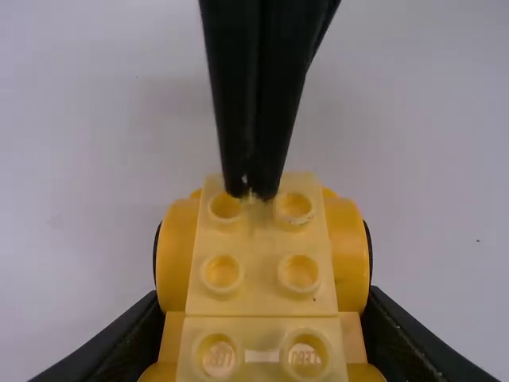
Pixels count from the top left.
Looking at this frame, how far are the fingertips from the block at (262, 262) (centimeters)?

3.8

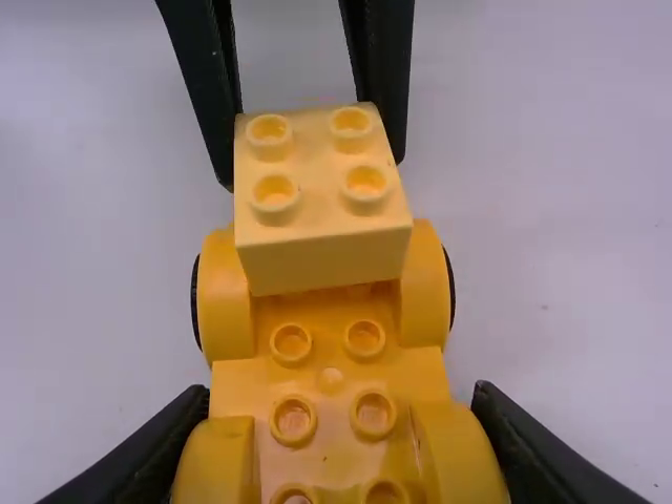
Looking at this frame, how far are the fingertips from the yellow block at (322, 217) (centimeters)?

4.7

